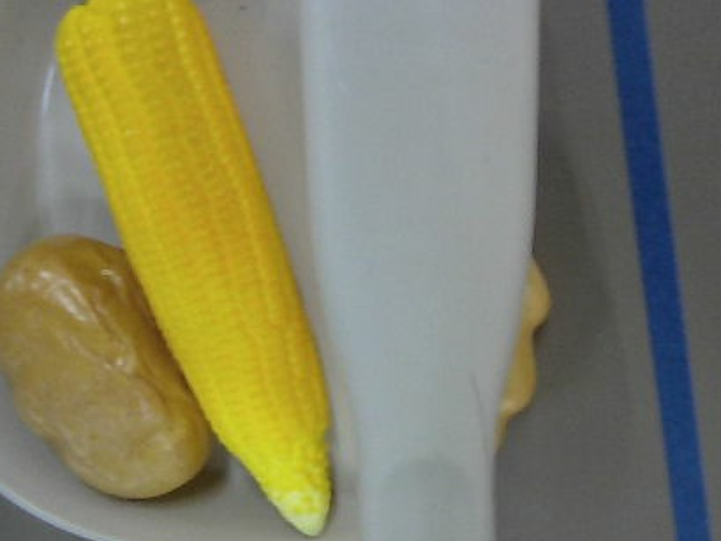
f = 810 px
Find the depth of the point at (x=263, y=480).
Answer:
About 25.0 cm from the camera.
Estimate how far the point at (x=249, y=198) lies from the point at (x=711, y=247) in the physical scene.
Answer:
About 13.3 cm.
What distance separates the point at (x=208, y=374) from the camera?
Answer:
24.4 cm.
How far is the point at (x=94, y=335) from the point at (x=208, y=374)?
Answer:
The distance is about 3.9 cm.
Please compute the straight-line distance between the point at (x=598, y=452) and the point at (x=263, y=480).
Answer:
The distance is about 10.5 cm.
